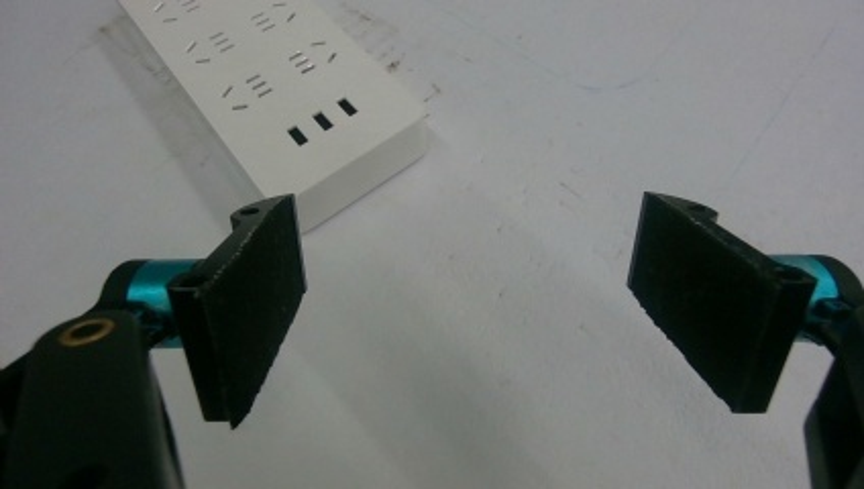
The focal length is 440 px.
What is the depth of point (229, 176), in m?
0.232
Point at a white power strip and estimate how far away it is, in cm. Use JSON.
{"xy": [312, 117], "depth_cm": 21.1}
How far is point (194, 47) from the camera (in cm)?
23.5
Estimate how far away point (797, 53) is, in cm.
26.8
